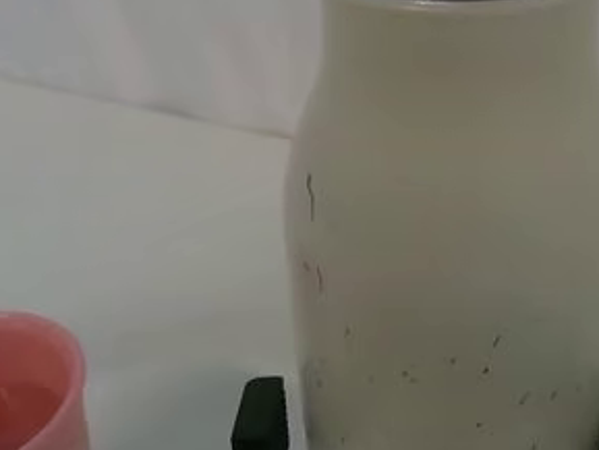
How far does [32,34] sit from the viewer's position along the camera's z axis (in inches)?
22.87

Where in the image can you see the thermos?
(457, 312)

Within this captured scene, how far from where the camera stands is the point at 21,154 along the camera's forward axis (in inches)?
20.86

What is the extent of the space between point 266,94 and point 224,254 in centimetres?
12.9

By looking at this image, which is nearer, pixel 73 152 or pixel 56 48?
pixel 73 152

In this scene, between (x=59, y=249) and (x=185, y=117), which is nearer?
(x=59, y=249)

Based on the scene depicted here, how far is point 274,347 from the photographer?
14.30 inches

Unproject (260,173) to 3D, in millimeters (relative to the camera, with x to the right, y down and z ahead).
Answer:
(-22, -31, 490)

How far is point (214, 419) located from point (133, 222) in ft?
0.510

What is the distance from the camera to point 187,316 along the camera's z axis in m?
0.386

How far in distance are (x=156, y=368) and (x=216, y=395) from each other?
3.2cm

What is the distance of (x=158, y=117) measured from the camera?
55.8cm

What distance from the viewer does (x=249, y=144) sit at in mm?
520

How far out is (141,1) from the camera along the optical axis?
1.692 feet

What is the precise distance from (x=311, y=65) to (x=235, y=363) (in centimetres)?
19.8

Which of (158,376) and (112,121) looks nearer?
(158,376)

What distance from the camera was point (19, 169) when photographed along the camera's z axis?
20.27 inches

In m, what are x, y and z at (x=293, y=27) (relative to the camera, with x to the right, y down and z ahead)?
(-0.003, -0.114, 0.470)
